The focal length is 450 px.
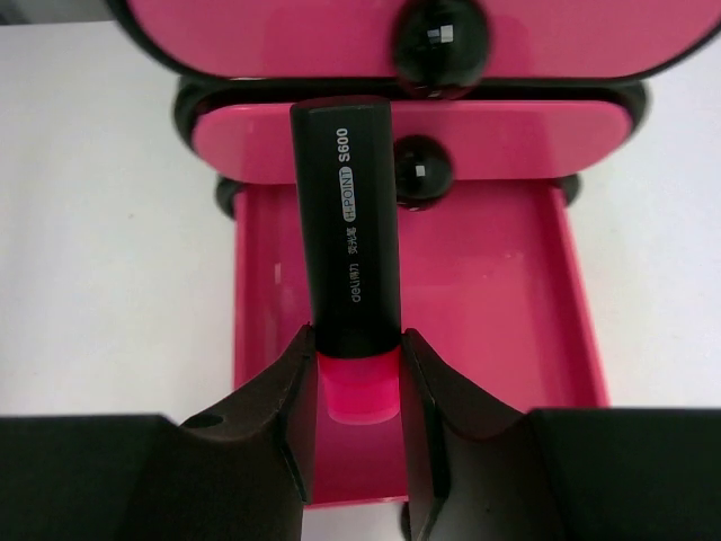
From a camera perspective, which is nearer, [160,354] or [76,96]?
[160,354]

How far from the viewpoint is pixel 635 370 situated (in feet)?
0.811

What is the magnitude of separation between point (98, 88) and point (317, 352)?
289 millimetres

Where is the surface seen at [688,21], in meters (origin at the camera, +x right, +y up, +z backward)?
(0.099, 0.079, -0.136)

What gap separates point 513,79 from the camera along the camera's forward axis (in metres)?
0.155

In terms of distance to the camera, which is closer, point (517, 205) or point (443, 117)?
point (443, 117)

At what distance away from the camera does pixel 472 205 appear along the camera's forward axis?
0.880ft

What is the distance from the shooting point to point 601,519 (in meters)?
0.030

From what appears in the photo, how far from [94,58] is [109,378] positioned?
234mm

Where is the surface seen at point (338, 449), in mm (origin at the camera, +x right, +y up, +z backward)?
(-15, -87, -222)

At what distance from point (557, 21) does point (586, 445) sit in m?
0.140

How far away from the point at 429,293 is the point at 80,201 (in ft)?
0.729

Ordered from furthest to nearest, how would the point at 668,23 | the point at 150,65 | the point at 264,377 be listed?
the point at 150,65 > the point at 668,23 > the point at 264,377

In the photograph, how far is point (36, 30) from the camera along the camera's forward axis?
324 millimetres

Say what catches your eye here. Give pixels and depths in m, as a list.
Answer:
- magenta tray [507,293]: 0.251 m
- pink highlighter [347,214]: 0.111 m

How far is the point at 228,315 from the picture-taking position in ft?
0.822

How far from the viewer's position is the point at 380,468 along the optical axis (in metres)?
0.218

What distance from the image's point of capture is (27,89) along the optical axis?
30.4 centimetres
